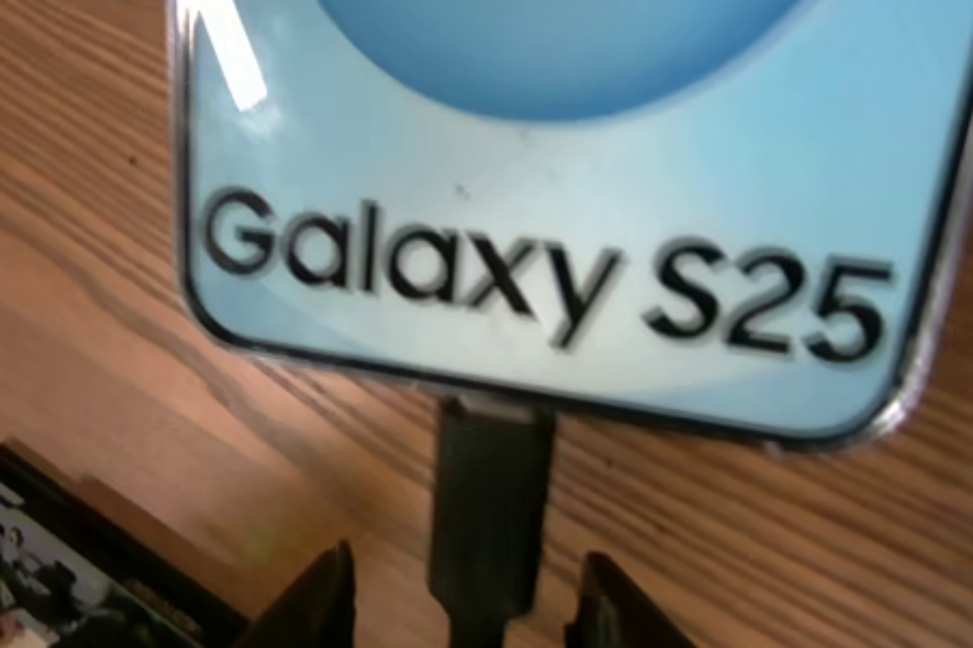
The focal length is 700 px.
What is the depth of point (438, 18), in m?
0.061
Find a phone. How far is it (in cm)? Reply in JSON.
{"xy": [575, 168], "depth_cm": 6.1}
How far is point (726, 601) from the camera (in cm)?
22.4
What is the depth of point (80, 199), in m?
0.308
